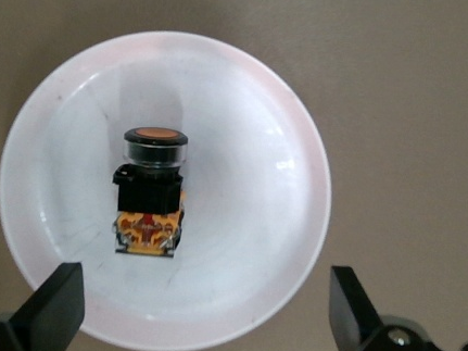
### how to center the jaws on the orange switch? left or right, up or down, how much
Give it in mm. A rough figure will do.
left by 35, up by 18

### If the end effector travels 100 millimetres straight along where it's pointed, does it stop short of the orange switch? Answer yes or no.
No

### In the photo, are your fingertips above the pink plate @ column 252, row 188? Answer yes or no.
No

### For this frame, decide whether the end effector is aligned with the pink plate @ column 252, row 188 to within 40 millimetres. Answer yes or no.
Yes

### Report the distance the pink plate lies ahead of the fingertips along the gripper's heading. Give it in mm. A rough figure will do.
86

